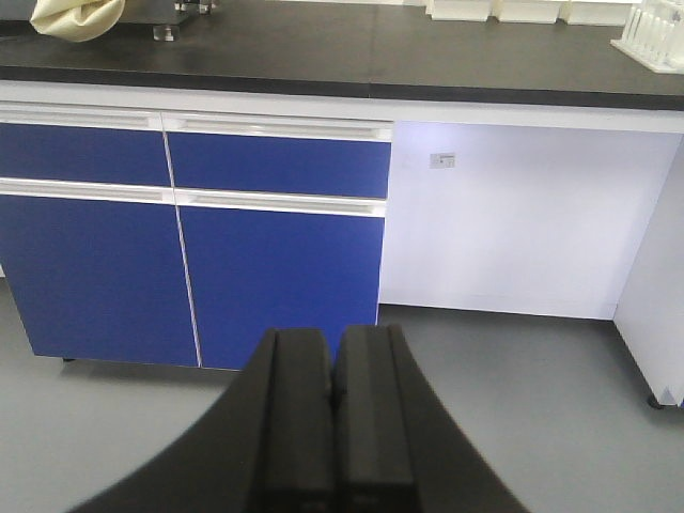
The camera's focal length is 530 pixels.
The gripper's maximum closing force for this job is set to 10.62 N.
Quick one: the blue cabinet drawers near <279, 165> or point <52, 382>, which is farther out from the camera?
Point <52, 382> sits farther back.
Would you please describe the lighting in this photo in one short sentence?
The scene is brightly and fairly evenly lit, with the gripper in front looking very dark.
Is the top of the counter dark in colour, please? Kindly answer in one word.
Yes
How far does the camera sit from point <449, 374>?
1.248 m from the camera.
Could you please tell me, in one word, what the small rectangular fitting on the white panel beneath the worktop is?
Outlet
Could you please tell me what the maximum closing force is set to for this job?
10.62 N
